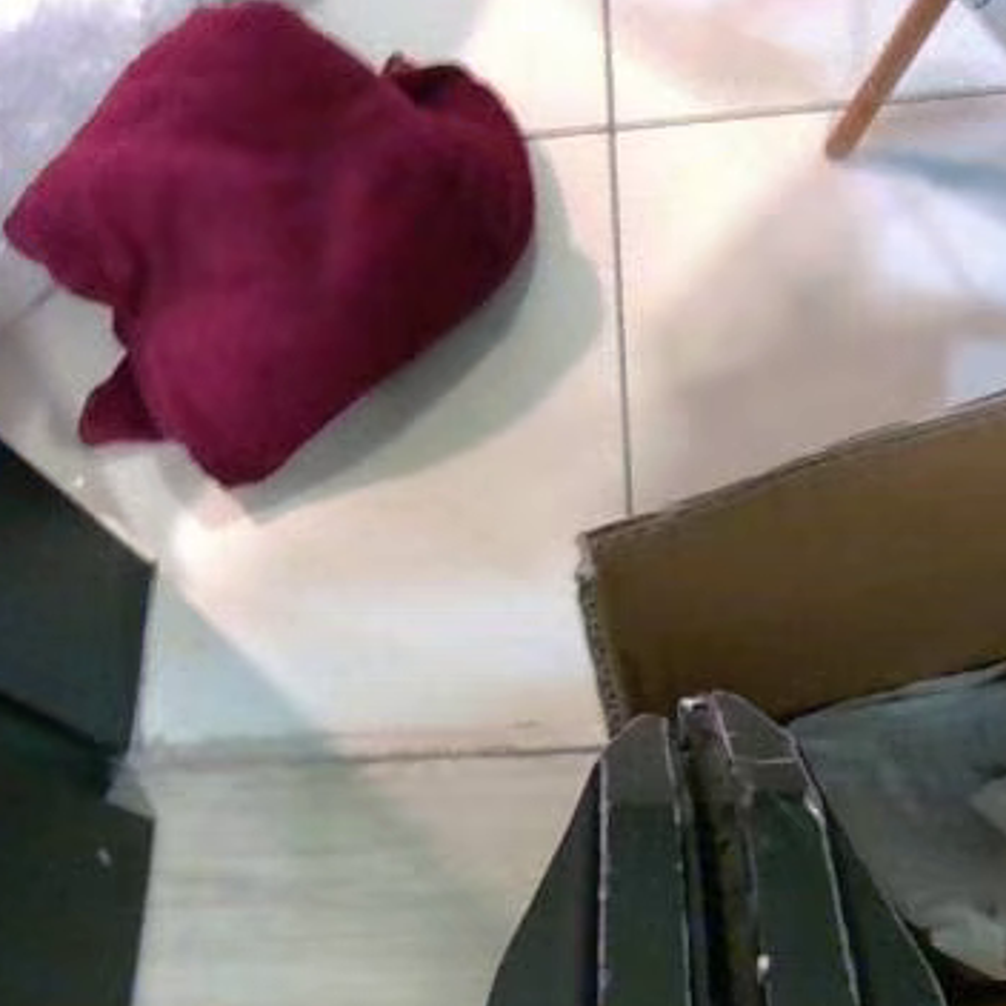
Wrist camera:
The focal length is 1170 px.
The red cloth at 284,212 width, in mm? Probably around 316 millimeters.
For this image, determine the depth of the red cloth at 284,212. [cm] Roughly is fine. It's about 72 centimeters away.
